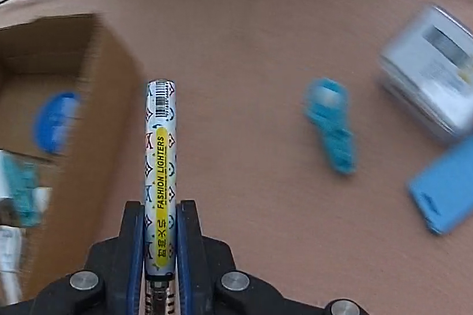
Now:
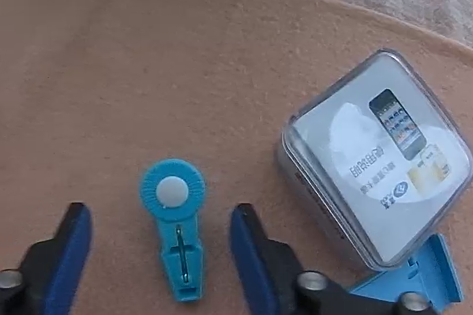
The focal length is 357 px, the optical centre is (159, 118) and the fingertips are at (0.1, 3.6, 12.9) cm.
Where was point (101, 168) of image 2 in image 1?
[274, 107]
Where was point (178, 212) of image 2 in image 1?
[334, 112]
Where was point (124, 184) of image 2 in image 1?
[292, 113]
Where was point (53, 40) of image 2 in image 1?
[215, 35]
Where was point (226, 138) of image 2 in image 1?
[348, 77]
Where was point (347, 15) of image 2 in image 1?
out of view
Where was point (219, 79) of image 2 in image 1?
[336, 43]
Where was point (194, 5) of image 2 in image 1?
[307, 1]
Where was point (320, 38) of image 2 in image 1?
[392, 9]
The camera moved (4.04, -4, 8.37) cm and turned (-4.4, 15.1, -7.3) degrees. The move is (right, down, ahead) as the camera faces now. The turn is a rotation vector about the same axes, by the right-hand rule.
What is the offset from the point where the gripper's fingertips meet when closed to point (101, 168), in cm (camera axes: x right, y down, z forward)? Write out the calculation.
Same point in image 1: (274, 107)
Lens distortion: small
Corrected for the turn = (274, 107) rotated by (4.4, -15.1, 7.3) degrees = (179, 89)
Disparity in y = 89 - 168 = -79 px
Pixels from centre = 89 - 118 = -29 px
Depth = (focal length * move down - pixels from centre * move ahead) / disparity = (357 * (-4) - (-29) * 8.37) / (-79) = (-1428 - (-242.73)) / (-79) = -1185.27 / (-79) = 15.0 cm
Right of the camera = (x - centre x) * depth / focal length = (101 - 159) * 15.0 / 357 = -2.4 cm
Down from the camera = (y - centre y) * depth / focal length = (168 - 118) * 15.0 / 357 = 2.1 cm
Offset = (right, down, depth) - fingertips = (-2.4, 2.1, 15.0) - (0.1, 3.6, 12.9) = (-2.5, -1.5, 2.1) cm
Between the fingers? no
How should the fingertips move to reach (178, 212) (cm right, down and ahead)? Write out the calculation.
Same point in image 1: (334, 112)
Lens distortion: noticeable, but triangulation still works here
Corrected for the turn = (334, 112) rotated by (4.4, -15.1, 7.3) degrees = (230, 101)
Disparity in y = 101 - 212 = -111 px
Pixels from centre = 101 - 118 = -17 px
Depth = (focal length * move down - pixels from centre * move ahead) / disparity = (357 * (-4) - (-17) * 8.37) / (-111) = (-1428 - (-142.29)) / (-111) = -1285.71 / (-111) = 11.6 cm
Right of the camera = (x - centre x) * depth / focal length = (178 - 159) * 11.6 / 357 = 0.6 cm
Down from the camera = (y - centre y) * depth / focal length = (212 - 118) * 11.6 / 357 = 3.1 cm
Offset = (right, down, depth) - fingertips = (0.6, 3.1, 11.6) - (0.1, 3.6, 12.9) = (0.5, -0.5, -1.3) cm
Between the fingers? yes
